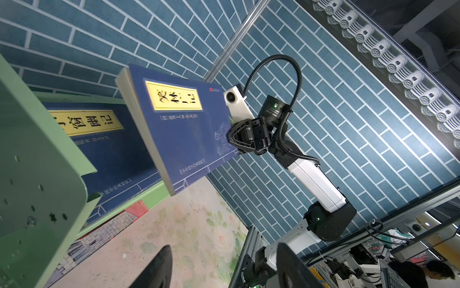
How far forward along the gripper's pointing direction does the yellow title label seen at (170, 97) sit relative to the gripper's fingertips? The yellow title label seen at (170, 97): 14.7 cm.
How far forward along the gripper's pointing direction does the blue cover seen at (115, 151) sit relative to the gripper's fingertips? The blue cover seen at (115, 151): 13.0 cm.
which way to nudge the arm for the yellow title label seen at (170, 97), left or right That's left.
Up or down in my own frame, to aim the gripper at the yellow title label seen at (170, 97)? Shift up.
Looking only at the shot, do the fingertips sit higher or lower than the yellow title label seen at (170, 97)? The fingertips are lower in the shot.
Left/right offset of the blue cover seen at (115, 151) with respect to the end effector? Maybe 13.7 cm left.
